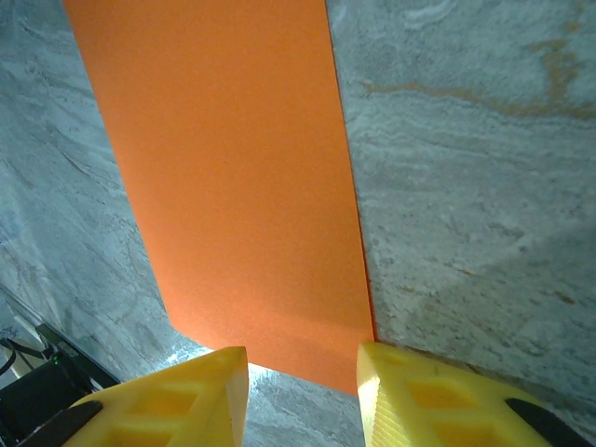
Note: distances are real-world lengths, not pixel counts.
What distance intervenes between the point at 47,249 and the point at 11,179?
5.6 cm

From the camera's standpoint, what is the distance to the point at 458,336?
78mm

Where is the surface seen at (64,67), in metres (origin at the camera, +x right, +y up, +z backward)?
(-0.091, 0.061, -0.140)

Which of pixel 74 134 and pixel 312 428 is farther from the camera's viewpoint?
pixel 74 134

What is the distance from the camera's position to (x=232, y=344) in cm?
14.5

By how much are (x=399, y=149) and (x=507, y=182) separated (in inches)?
0.77

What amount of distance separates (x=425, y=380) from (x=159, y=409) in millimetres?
53

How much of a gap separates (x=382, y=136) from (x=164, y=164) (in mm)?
81

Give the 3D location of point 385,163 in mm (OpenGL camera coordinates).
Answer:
(17, 12, -72)

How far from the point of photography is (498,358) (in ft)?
0.24

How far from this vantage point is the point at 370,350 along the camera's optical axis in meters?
0.09

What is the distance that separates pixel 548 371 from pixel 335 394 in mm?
65

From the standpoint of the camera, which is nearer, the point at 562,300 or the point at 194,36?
the point at 562,300

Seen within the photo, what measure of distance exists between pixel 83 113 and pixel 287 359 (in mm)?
125

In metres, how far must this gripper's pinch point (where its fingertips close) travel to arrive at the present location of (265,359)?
0.04

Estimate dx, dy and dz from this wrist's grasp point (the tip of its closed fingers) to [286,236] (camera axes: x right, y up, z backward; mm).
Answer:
(-5, 32, -5)

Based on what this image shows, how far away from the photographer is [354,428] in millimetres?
116

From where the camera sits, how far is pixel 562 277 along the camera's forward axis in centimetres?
6.0

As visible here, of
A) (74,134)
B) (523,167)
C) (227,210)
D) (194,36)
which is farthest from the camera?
(74,134)

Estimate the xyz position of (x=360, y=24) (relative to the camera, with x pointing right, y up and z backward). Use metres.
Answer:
(0.011, 0.036, -0.064)

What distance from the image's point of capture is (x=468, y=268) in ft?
0.23

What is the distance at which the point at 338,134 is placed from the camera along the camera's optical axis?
0.250 feet

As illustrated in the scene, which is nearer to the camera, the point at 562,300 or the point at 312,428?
the point at 562,300

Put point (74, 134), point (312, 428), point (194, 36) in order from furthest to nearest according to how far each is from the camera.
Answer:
point (74, 134), point (312, 428), point (194, 36)

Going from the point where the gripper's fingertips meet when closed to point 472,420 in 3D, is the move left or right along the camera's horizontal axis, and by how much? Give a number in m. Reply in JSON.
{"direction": "right", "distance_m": 0.027}

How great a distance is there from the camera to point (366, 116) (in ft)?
0.23

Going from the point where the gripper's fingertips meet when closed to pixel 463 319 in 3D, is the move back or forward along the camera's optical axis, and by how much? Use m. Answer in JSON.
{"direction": "back", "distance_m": 0.018}
